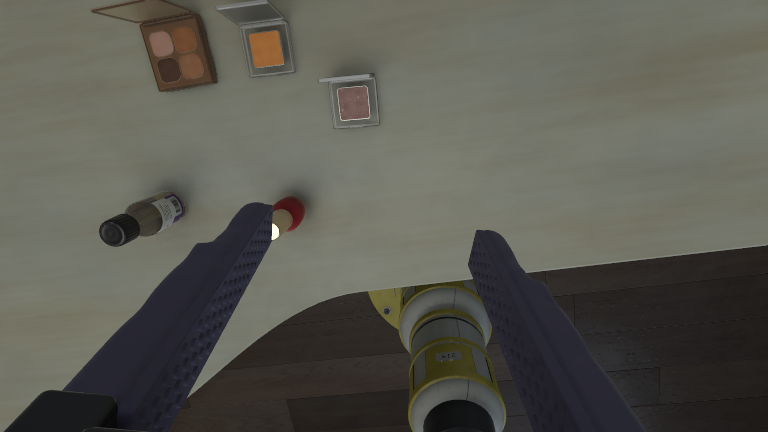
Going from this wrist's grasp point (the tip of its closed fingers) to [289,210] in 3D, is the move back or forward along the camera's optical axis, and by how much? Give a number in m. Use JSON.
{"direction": "forward", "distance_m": 0.199}

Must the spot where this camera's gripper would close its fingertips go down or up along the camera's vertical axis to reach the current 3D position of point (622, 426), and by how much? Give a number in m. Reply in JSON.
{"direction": "down", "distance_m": 0.033}

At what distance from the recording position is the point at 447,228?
39.4 centimetres

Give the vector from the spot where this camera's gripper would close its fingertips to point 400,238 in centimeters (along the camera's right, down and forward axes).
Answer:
(2.0, 1.4, 23.2)

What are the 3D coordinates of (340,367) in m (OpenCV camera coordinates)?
(-0.142, 0.495, 1.353)

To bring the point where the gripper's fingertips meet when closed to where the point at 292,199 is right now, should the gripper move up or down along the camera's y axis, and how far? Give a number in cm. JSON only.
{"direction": "up", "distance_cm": 2.3}

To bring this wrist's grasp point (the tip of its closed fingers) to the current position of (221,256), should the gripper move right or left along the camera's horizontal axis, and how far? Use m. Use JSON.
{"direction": "left", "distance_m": 0.043}

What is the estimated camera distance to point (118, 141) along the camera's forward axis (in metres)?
0.391

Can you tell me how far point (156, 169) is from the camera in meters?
0.396

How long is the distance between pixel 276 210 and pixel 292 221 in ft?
0.055

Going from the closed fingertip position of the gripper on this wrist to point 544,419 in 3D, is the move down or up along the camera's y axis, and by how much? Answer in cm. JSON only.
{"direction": "down", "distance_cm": 3.8}

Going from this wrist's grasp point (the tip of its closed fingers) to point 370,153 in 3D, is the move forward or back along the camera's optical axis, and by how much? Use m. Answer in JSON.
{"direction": "forward", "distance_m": 0.210}

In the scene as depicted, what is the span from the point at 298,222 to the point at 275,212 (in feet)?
0.085

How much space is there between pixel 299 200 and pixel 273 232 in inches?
2.35

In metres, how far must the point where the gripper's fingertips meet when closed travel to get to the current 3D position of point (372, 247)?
0.238

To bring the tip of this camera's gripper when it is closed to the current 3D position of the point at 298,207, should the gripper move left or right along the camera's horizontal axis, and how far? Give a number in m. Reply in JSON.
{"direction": "left", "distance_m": 0.073}

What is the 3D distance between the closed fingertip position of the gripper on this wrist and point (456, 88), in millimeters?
233

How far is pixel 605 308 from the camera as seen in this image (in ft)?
4.036

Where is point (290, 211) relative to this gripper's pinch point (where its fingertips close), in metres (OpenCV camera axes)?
(-0.079, -0.012, 0.199)

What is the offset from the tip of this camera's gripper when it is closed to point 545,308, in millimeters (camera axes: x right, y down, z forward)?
(50, 18, -51)
